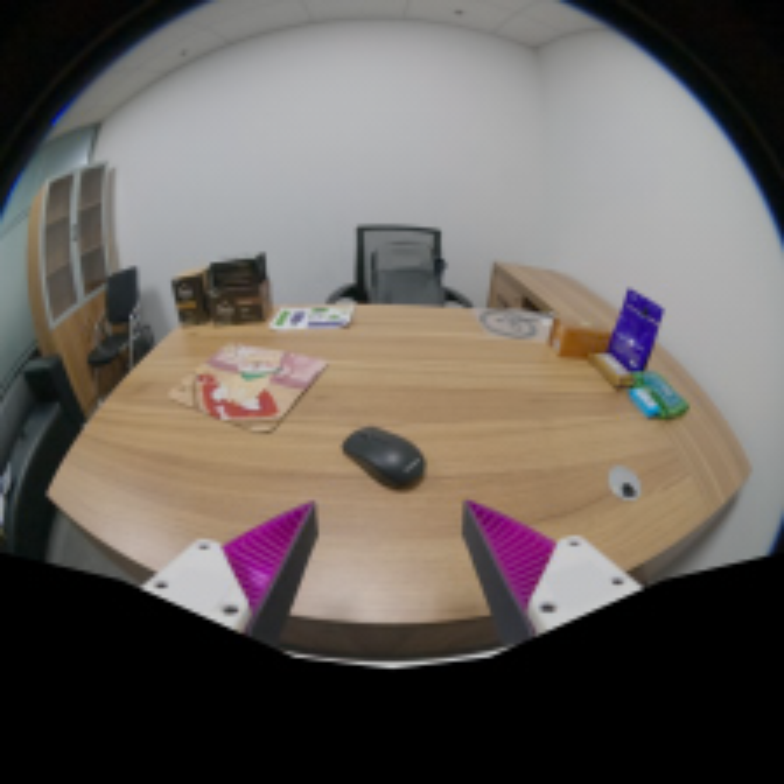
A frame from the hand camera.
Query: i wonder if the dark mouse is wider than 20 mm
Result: yes
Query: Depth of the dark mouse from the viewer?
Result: roughly 342 mm
